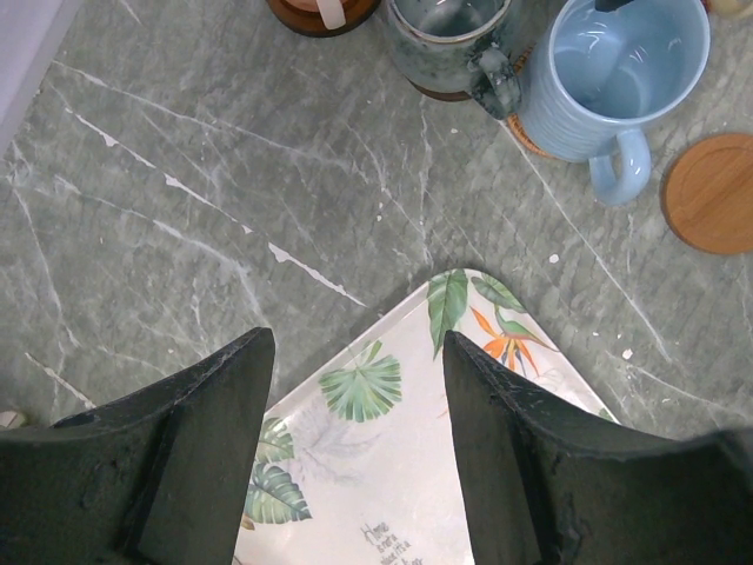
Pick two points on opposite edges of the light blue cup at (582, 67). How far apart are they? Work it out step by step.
Actual span ≈ 8.9 cm
Edge pixels: (536, 44), (669, 110)
Span in the image = √((669 - 536)² + (110 - 44)²) = 148 px
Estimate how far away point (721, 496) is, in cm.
3.2
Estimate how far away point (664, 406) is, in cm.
36.0
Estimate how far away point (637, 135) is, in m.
0.278
